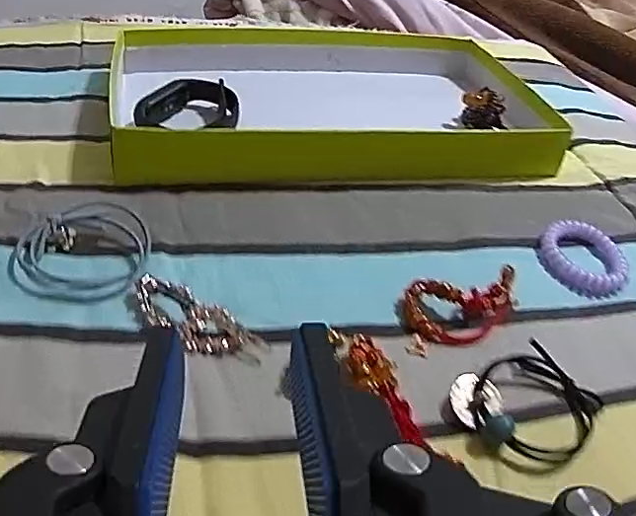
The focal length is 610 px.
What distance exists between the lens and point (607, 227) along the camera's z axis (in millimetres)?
336

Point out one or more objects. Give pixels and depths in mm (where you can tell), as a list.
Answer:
- silver bracelet (195, 318)
- gold-and-red tassel charm (372, 377)
- lime-green box (343, 160): 320 mm
- pendant (525, 402): 231 mm
- light-blue cord (81, 258)
- red braided bracelet (456, 303)

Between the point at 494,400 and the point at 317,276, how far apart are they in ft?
0.312

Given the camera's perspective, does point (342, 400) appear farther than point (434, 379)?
No

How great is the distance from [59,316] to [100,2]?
1271mm

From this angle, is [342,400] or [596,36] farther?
[596,36]

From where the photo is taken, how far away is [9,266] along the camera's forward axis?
0.240m

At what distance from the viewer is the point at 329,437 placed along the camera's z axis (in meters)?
0.088

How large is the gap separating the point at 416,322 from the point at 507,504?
0.574 ft

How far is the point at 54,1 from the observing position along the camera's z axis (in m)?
1.183

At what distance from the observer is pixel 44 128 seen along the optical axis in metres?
0.333

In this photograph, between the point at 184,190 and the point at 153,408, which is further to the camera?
the point at 184,190

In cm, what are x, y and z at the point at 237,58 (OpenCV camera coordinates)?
(-5.7, -14.4, 42.1)

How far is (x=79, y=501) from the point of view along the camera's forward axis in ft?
0.239

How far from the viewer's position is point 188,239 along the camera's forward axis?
0.907 ft

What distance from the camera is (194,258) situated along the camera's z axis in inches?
10.54

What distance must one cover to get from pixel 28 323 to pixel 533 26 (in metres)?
0.732

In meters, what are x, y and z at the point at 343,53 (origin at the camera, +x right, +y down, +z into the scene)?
(0.021, -0.153, 0.441)
